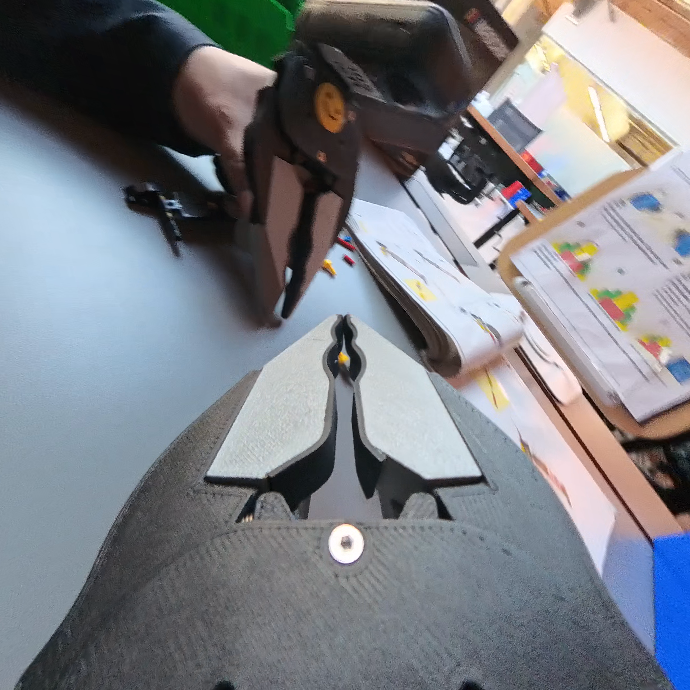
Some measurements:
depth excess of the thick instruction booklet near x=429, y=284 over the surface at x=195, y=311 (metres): 0.16
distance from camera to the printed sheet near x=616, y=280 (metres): 0.41
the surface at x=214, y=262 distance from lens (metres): 0.22
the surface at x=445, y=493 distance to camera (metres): 0.06
